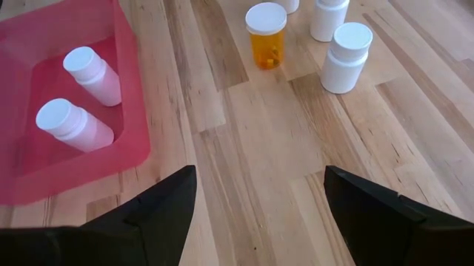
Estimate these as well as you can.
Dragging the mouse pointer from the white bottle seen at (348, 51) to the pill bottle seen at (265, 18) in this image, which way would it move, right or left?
Left.
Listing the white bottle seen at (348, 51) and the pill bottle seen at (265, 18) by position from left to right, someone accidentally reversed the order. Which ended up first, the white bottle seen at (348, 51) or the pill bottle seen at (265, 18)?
The white bottle.
